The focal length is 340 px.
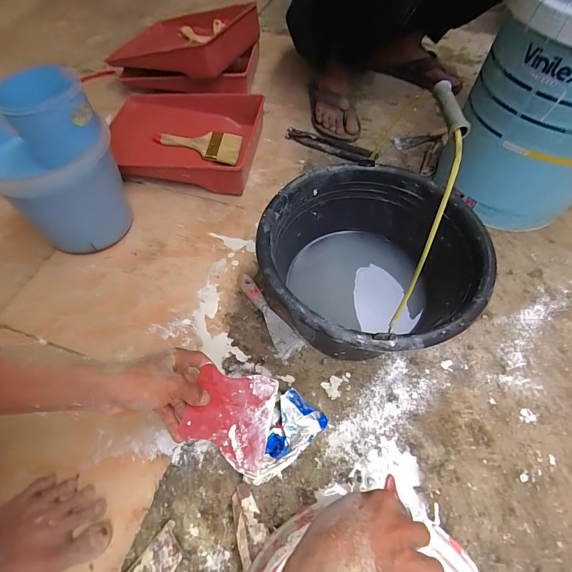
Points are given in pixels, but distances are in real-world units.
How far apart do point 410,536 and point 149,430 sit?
356 mm

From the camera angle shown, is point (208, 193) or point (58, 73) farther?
point (208, 193)

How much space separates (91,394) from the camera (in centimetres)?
32.9

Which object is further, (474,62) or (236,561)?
(474,62)

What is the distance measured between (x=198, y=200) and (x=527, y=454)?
73.4cm

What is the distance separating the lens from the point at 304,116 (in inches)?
35.12

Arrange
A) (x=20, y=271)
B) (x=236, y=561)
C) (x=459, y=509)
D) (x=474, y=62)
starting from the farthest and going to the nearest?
1. (x=474, y=62)
2. (x=20, y=271)
3. (x=459, y=509)
4. (x=236, y=561)

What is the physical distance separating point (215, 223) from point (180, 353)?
0.374 metres

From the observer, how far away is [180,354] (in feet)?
1.303

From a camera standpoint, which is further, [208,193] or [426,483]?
[208,193]

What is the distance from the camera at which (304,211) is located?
54.4cm

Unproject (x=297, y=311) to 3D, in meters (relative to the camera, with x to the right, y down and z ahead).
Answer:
(0.011, 0.031, 0.394)

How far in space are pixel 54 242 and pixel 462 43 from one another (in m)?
1.254

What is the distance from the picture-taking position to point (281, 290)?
0.406 m

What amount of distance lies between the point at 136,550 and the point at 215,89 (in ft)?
3.134

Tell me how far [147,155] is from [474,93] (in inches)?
31.49

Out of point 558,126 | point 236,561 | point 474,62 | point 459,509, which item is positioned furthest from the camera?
point 474,62

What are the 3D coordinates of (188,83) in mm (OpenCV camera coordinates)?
(-257, -522, 886)

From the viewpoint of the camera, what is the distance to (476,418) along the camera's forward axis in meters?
0.516

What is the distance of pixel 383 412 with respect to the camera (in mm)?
511

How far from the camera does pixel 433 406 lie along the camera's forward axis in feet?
1.708

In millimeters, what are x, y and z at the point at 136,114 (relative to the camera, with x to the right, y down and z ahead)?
(-407, -460, 911)

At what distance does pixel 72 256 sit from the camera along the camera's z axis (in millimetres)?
647
